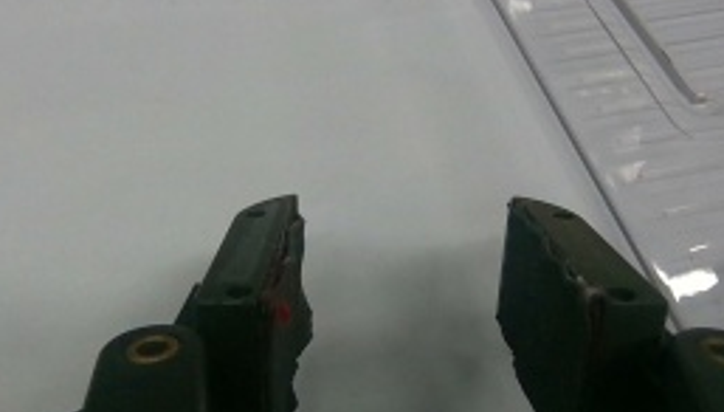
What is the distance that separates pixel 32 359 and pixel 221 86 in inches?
3.15

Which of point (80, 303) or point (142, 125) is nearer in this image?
point (80, 303)

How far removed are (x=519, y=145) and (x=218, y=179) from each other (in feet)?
0.237

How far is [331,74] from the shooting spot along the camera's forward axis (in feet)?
0.532

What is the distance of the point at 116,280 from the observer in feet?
0.414

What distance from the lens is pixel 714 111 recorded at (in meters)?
0.153

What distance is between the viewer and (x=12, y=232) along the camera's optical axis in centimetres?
13.3

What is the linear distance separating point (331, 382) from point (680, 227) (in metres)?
0.079

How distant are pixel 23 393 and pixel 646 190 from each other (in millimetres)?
134

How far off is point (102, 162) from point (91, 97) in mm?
23

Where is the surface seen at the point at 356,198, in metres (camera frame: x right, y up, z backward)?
(-0.001, 0.002, -0.139)

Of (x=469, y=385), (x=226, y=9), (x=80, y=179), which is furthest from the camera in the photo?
(x=226, y=9)

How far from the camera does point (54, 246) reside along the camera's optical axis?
131mm

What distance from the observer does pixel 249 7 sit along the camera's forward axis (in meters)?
0.178

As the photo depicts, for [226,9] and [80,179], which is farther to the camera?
[226,9]

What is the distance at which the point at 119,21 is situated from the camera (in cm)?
17.4

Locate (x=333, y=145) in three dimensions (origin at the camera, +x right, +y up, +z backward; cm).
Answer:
(-0.7, 1.5, -14.9)

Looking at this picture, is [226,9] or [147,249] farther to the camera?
[226,9]

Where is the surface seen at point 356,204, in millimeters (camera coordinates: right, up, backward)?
(-1, 0, -138)

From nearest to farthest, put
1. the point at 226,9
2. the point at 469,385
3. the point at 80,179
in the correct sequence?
the point at 469,385 → the point at 80,179 → the point at 226,9

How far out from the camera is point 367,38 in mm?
171

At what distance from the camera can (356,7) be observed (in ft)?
0.587

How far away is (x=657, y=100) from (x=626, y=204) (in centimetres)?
3.9
